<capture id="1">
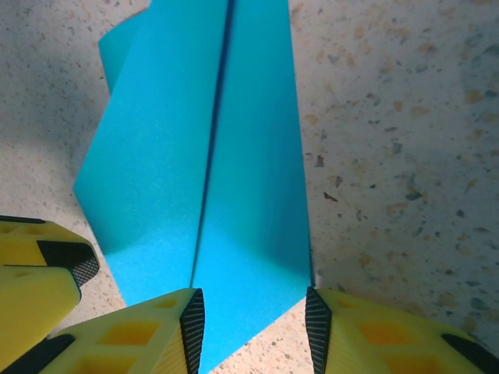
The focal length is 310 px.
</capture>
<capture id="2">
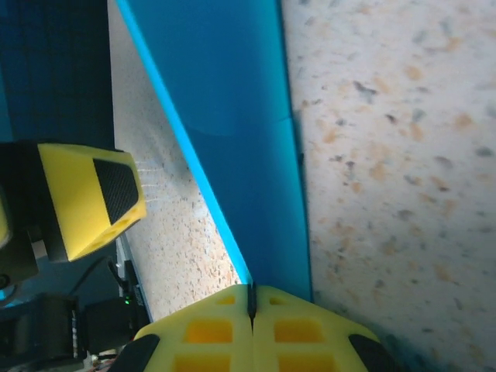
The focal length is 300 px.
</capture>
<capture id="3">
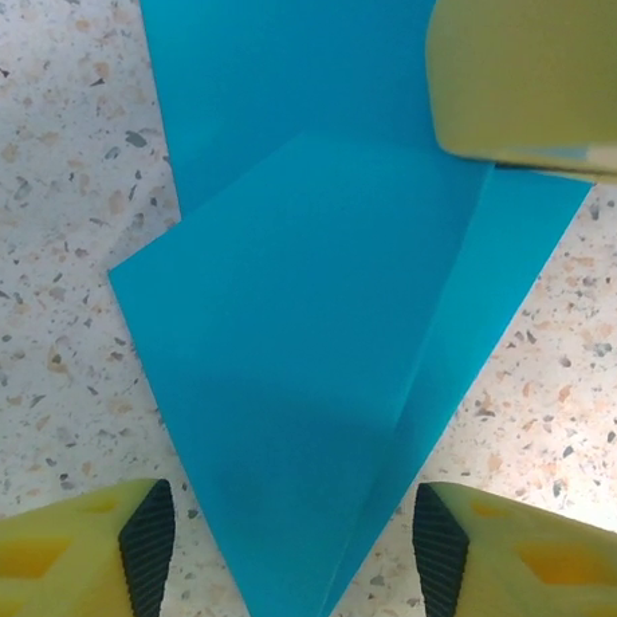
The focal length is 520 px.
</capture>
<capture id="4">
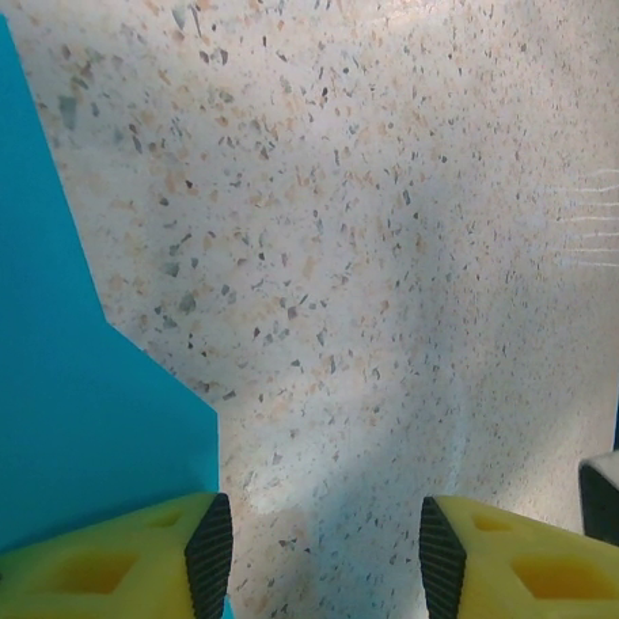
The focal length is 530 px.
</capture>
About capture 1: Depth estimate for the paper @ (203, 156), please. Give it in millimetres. roughly 109 mm
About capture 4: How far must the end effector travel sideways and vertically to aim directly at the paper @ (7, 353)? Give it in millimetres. left 41 mm, up 39 mm
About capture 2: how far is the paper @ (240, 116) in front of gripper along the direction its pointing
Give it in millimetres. roughly 21 mm
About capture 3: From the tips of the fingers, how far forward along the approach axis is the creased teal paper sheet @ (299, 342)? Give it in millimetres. roughly 26 mm
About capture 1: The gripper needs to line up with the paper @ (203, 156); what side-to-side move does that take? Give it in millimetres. left 18 mm
